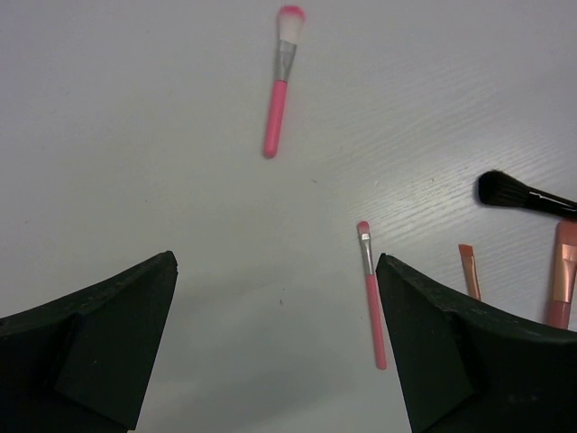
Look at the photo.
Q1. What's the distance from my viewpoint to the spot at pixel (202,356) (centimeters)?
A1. 26.4 centimeters

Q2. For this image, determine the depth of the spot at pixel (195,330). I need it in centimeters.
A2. 26.7 centimeters

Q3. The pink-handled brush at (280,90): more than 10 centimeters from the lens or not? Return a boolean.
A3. True

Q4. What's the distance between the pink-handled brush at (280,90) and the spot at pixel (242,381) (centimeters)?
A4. 22.1 centimeters

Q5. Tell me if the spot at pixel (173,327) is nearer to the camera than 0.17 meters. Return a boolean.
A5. False

